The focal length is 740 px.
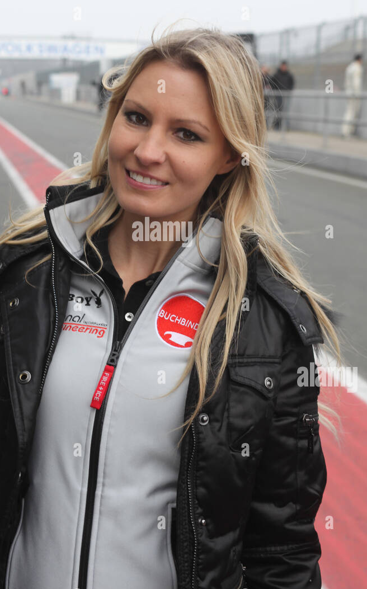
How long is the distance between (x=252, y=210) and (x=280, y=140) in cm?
1600

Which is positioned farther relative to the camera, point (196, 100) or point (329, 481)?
point (329, 481)

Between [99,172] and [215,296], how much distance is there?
21.1 inches

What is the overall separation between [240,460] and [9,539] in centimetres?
54

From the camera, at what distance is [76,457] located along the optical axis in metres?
1.62

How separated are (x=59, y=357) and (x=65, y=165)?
11.2m

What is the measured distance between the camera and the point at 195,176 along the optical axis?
171 centimetres

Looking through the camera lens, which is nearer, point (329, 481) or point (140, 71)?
point (140, 71)

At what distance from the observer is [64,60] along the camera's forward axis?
58205 millimetres

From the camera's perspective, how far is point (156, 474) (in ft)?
5.38

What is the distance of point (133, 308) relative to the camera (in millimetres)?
1705

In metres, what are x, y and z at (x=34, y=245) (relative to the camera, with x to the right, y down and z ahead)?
(-0.36, -0.12, 1.76)

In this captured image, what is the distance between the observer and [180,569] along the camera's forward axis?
159cm

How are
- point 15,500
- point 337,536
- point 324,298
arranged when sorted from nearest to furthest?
1. point 15,500
2. point 324,298
3. point 337,536

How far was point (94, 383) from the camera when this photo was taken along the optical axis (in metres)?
1.61

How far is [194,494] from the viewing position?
1571 millimetres

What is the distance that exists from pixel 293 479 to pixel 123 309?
54 cm

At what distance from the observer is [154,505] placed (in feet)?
5.35

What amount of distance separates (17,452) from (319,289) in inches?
175

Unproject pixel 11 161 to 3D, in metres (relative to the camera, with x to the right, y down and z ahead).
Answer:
(-3.32, -2.57, 14.00)

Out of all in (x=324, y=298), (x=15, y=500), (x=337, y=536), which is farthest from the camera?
(x=337, y=536)

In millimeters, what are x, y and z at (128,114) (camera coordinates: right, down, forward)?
(-130, -426, 1719)

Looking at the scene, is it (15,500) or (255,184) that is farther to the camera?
(255,184)
